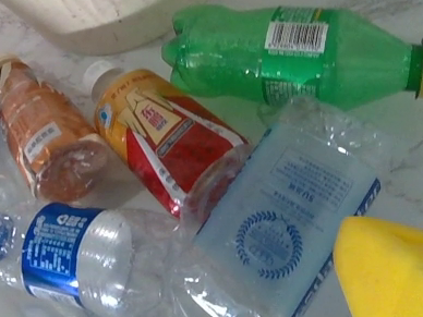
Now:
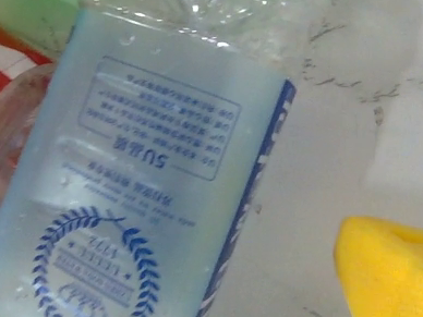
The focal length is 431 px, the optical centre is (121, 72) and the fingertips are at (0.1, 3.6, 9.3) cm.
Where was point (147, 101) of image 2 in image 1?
[308, 170]
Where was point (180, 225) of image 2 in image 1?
[316, 229]
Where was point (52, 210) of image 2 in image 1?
[251, 210]
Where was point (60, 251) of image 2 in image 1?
[253, 229]
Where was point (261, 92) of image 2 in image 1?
[364, 178]
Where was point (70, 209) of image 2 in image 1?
[261, 211]
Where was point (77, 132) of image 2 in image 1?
[270, 177]
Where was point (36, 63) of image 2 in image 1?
[243, 141]
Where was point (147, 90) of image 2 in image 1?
[308, 166]
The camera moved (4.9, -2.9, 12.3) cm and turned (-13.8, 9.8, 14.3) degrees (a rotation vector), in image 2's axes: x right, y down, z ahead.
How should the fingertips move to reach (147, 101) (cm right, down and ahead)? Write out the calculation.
In image 1: (308, 170)
Lens distortion: small
Corrected for the turn = (308, 170) rotated by (13.8, -9.8, -14.3) degrees = (229, 26)
Shift in x = 229 - 147 = 82 px
Pixels from centre = 229 - 121 = 108 px
Depth = (focal length * move right - pixels from centre * move ahead) / shift = (431 * 4.9 - 108 * 12.3) / 82 = (2111.9 - 1328.4) / 82 = 783.5 / 82 = 9.6 cm
Right of the camera = (x - centre x) * depth / focal length = (147 - 121) * 9.6 / 431 = 0.6 cm
Down from the camera = (y - centre y) * depth / focal length = (101 - 72) * 9.6 / 431 = 0.6 cm
Offset = (right, down, depth) - fingertips = (0.6, 0.6, 9.6) - (0.1, 3.6, 9.3) = (0.5, -3.0, 0.3) cm
Between the fingers? no
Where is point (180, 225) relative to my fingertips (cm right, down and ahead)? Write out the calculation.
In image 1: (316, 229)
Lens distortion: small
Corrected for the turn = (316, 229) rotated by (13.8, -9.8, -14.3) degrees = (244, 76)
Shift in y = 76 - 225 = -149 px
Pixels from centre = 76 - 72 = 4 px
Depth = (focal length * move down - pixels from centre * move ahead) / shift = (431 * (-2.9) - 4 * 12.3) / (-149) = (-1249.9 - 49.2) / (-149) = -1299.1 / (-149) = 8.7 cm
Right of the camera = (x - centre x) * depth / focal length = (180 - 121) * 8.7 / 431 = 1.2 cm
Down from the camera = (y - centre y) * depth / focal length = (225 - 72) * 8.7 / 431 = 3.1 cm
Offset = (right, down, depth) - fingertips = (1.2, 3.1, 8.7) - (0.1, 3.6, 9.3) = (1.1, -0.5, -0.6) cm
Between the fingers? yes
